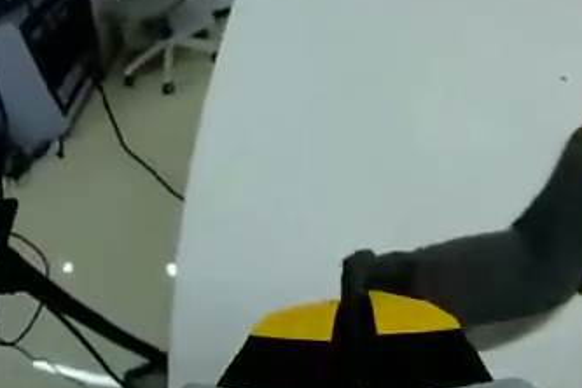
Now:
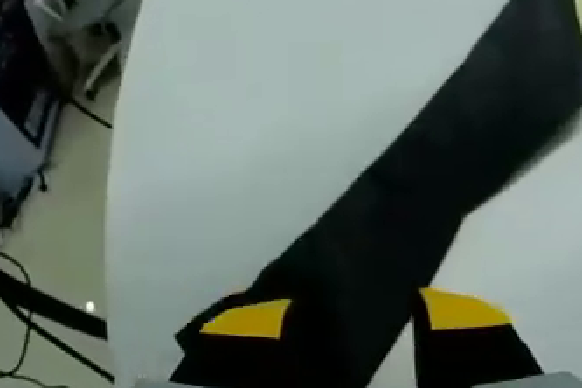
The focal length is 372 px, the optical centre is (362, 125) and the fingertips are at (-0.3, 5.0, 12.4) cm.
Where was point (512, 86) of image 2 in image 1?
[519, 267]
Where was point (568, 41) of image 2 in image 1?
out of view
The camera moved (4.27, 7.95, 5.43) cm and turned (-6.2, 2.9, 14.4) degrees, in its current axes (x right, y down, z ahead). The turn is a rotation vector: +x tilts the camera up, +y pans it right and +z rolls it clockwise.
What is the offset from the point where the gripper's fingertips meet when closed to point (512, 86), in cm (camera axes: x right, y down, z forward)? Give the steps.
In image 1: (519, 267)
Lens distortion: too large to triangulate
Depth ≈ 21.9 cm
Right of the camera ≈ 9.5 cm
Down from the camera ≈ -2.5 cm
Offset = (right, down, depth) - fingertips = (9.5, -2.5, 21.9) - (-0.3, 5.0, 12.4) = (9.8, -7.5, 9.5) cm
Would closing now pinch that exact spot? no
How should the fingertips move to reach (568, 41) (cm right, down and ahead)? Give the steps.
In image 1: out of view, so can't triangulate
Depth ≈ 24.0 cm
Right of the camera ≈ 15.3 cm
Down from the camera ≈ -6.3 cm
Offset = (right, down, depth) - fingertips = (15.3, -6.3, 24.0) - (-0.3, 5.0, 12.4) = (15.6, -11.3, 11.6) cm
Would closing now pinch that exact spot? no
